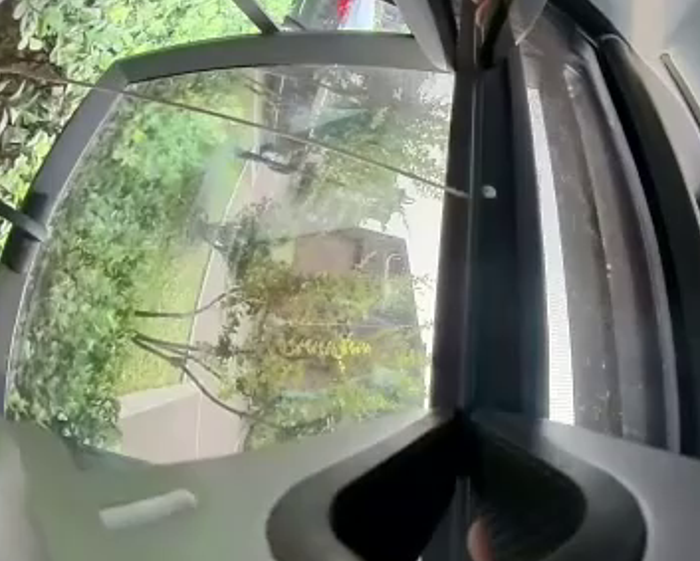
Input: Checking: how far is the screen bar at (486, 272) from my camera right now, in inches? No need to be exact. Just the number.
Output: 4
Input: between the spot at (494, 383) and the spot at (548, 145) which is further from camera
Output: spot at (548, 145)
Input: How far do you reckon the screen bar at (486, 272) is from the spot at (548, 145), in inches? No need to be exact. Just the number.
Output: 12
Input: Camera-to-spot at (679, 171) range, in inches? No need to be exact. Just the number.
Output: 6
Input: I'd like to know the distance between the spot at (677, 173) and the spot at (607, 312). [inches] No need to be exact. Just the number.
Output: 6
Input: What distance is the spot at (677, 173) from the camera at, in inches? No need to be exact. Just the number.
Output: 6
Input: Report the point-to-point distance between the spot at (679, 171) and the spot at (617, 238). [inches] No need to be exact. Just the number.
Output: 4
Input: Judge whether the spot at (689, 242) lies more than 3.2 in away from the camera.
Output: Yes
